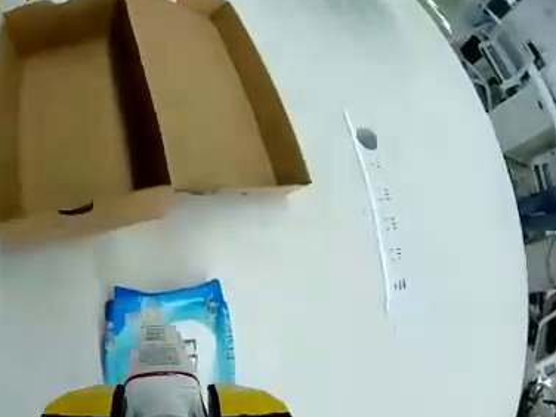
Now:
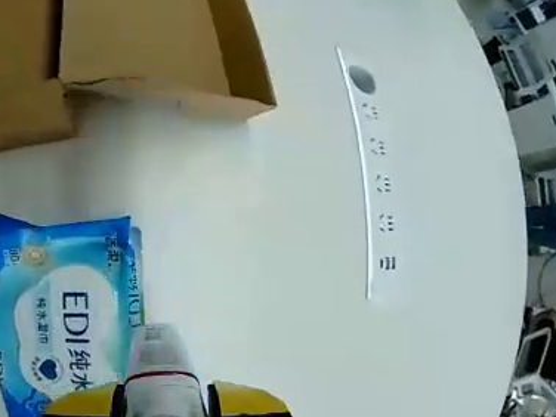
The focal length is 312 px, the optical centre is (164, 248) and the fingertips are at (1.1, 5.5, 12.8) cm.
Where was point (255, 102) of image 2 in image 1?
[297, 185]
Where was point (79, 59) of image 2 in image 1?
[177, 167]
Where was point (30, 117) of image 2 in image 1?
[144, 211]
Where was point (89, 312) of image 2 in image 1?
[197, 354]
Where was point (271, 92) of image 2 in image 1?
[307, 173]
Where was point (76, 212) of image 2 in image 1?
[169, 278]
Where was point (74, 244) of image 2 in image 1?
[181, 304]
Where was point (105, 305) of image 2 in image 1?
[208, 348]
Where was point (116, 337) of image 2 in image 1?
[217, 373]
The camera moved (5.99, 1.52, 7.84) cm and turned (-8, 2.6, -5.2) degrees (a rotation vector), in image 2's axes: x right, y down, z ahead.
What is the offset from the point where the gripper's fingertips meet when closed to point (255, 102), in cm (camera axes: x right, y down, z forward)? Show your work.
Same point in image 1: (297, 185)
Lens distortion: too large to triangulate
Estimated depth ~ 19.9 cm
Right of the camera ~ 6.5 cm
Down from the camera ~ -10.4 cm
From the fingertips = (right, down, depth) - fingertips = (6.5, -10.4, 19.9) - (1.1, 5.5, 12.8) = (5.4, -15.9, 7.1) cm
Between the fingers? no
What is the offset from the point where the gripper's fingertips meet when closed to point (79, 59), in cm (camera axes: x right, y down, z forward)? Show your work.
Same point in image 1: (177, 167)
Lens distortion: too large to triangulate
Estimated depth ~ 15.8 cm
Right of the camera ~ -5.2 cm
Down from the camera ~ -11.4 cm
From the fingertips = (right, down, depth) - fingertips = (-5.2, -11.4, 15.8) - (1.1, 5.5, 12.8) = (-6.3, -16.9, 3.0) cm
Between the fingers? no
